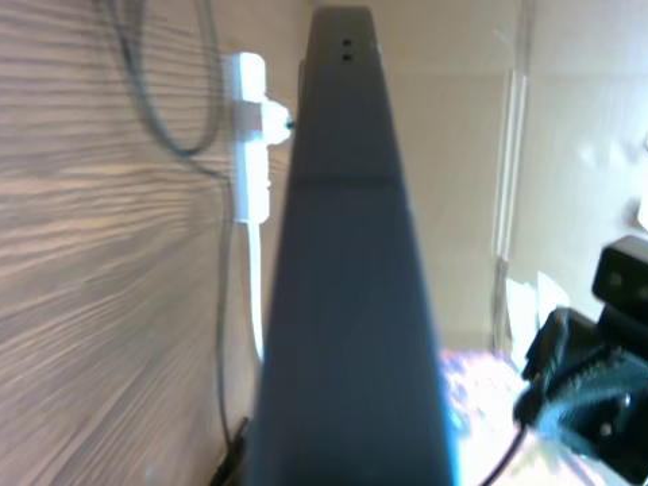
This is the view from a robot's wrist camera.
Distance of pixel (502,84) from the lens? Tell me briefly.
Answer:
Around 864 mm.
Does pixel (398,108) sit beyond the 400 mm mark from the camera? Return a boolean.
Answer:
True
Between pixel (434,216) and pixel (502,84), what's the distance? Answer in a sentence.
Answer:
My estimate is 299 mm.
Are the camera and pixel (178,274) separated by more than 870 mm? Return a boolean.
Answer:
False
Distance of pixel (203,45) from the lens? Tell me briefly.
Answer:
About 444 mm from the camera.
